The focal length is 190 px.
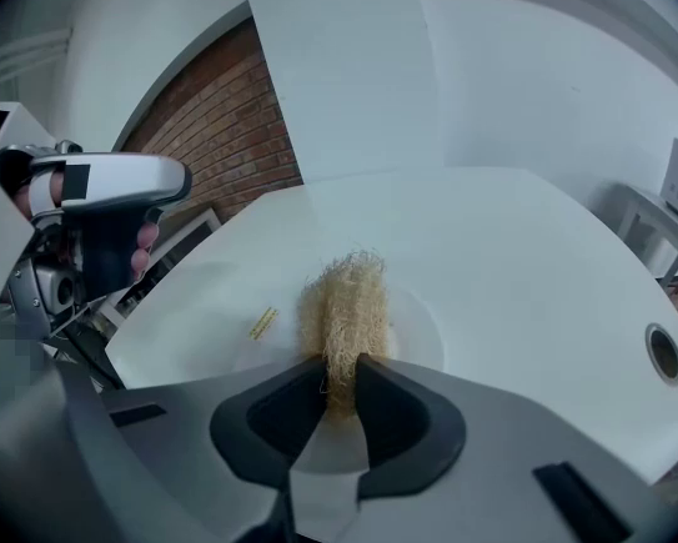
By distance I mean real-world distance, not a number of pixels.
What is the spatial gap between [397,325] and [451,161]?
0.614m

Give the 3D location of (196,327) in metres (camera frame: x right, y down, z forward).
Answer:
(-0.169, 0.068, 0.191)

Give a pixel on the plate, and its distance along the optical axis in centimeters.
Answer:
[421, 331], 13.5 centimeters

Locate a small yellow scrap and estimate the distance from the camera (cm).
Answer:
(264, 323), 17.7 cm

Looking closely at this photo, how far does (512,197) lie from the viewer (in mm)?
234

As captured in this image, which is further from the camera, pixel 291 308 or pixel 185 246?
pixel 185 246

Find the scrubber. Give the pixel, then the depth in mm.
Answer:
(343, 302), 109 mm

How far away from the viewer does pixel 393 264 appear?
198mm

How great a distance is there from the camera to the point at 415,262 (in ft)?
0.627

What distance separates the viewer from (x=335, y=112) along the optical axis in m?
0.377

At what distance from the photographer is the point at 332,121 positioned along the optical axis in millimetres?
393

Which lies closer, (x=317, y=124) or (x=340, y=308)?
(x=340, y=308)

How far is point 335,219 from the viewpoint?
308 millimetres

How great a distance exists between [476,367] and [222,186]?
1102 mm

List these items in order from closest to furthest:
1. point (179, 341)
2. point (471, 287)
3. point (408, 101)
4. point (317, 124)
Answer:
point (471, 287), point (179, 341), point (408, 101), point (317, 124)

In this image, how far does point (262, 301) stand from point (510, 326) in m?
0.233

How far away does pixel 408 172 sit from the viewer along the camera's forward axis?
1.343 ft

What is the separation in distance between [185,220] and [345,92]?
0.926 metres

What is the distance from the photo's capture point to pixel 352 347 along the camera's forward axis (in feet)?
0.343

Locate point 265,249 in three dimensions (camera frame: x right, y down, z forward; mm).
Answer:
(-117, -35, 287)
